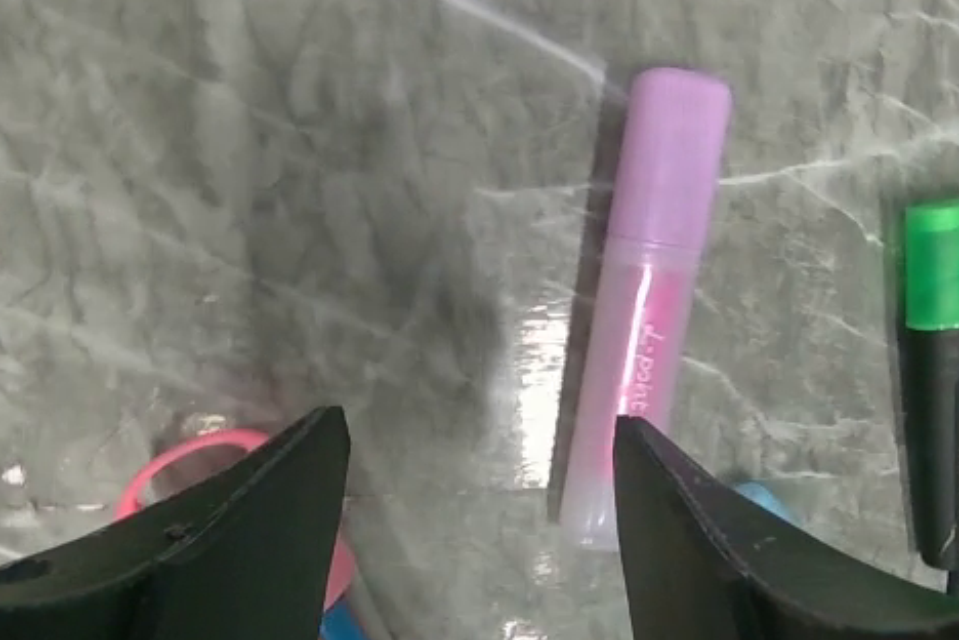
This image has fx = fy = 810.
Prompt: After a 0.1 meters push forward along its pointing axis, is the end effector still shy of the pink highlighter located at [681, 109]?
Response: no

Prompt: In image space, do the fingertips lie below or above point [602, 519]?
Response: above

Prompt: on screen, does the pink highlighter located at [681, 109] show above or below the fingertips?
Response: above

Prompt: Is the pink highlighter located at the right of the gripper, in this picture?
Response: yes

